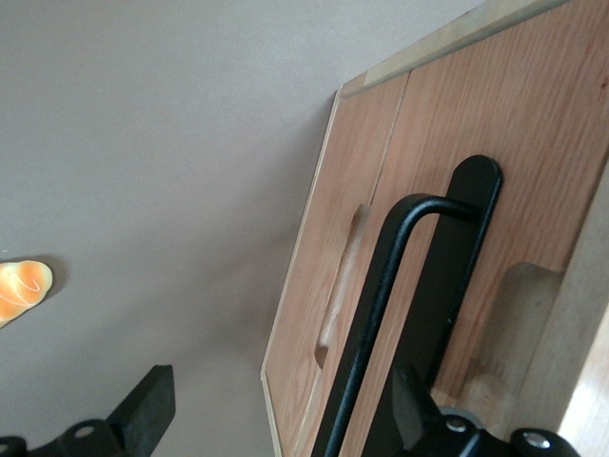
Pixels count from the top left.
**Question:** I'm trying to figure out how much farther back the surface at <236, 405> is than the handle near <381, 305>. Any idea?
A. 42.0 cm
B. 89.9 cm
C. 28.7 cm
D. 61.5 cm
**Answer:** C

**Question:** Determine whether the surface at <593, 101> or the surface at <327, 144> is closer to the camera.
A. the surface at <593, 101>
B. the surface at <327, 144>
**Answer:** A

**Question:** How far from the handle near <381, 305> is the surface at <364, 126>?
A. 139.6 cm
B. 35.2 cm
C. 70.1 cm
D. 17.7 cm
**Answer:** D

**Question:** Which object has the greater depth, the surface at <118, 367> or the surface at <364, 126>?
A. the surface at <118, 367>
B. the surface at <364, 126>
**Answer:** A

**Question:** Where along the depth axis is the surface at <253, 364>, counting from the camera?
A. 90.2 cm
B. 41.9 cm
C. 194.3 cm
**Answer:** B

